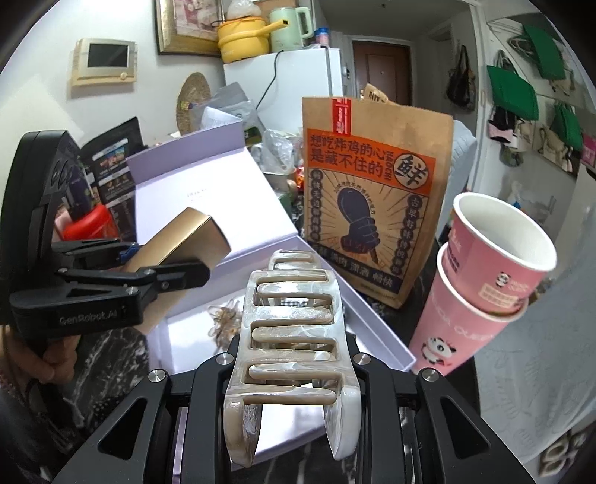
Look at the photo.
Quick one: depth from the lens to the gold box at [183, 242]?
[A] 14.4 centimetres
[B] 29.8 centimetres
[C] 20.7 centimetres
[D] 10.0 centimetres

[A] 14.4 centimetres

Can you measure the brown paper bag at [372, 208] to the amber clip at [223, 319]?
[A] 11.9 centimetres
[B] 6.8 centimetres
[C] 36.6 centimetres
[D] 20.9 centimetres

[D] 20.9 centimetres

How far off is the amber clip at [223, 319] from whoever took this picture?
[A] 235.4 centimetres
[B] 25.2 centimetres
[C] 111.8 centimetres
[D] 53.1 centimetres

[B] 25.2 centimetres

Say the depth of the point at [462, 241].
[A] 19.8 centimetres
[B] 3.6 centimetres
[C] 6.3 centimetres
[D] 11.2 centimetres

[D] 11.2 centimetres

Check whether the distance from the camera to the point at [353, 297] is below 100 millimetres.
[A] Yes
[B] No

[B] No

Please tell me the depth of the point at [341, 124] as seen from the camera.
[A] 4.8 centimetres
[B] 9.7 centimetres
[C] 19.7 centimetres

[C] 19.7 centimetres

